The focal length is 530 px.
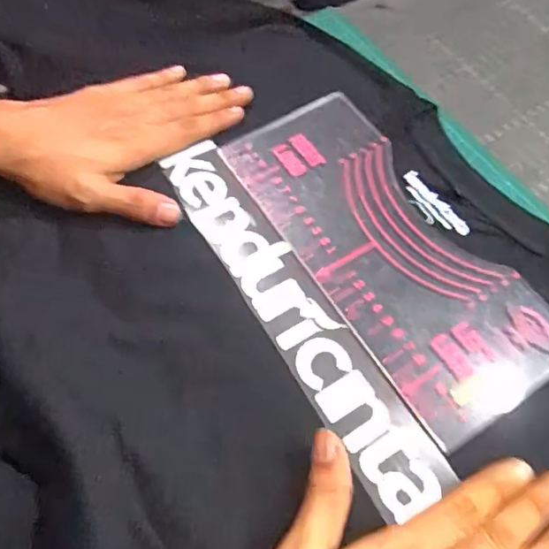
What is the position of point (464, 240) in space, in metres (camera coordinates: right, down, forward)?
(0.132, -0.024, 0.363)

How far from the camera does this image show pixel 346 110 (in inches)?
16.22

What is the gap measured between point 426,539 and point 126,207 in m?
0.263

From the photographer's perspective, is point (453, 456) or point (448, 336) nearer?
point (453, 456)

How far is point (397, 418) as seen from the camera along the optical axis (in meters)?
0.305

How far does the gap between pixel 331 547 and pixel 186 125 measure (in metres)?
0.294

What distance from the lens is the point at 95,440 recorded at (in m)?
0.294

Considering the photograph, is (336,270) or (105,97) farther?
(105,97)

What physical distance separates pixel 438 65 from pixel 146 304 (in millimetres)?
323

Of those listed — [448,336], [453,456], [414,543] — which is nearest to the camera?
[414,543]

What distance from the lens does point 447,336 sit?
1.070ft

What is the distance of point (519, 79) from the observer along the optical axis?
45.6 cm

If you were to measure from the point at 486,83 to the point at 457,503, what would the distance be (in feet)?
1.130

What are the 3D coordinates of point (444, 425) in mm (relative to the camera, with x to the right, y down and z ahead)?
(97, 86, 304)

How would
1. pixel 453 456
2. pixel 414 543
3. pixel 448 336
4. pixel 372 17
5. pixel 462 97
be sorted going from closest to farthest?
pixel 414 543
pixel 453 456
pixel 448 336
pixel 462 97
pixel 372 17

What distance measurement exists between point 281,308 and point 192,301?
5.9 cm

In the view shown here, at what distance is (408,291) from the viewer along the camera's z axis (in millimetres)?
343

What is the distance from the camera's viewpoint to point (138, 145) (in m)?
0.373

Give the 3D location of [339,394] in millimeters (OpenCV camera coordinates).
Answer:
(38, 70, 312)

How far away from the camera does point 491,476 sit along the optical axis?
280 mm

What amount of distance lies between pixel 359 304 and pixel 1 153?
254 mm

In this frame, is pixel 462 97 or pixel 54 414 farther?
pixel 462 97

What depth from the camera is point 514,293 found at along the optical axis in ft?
1.114
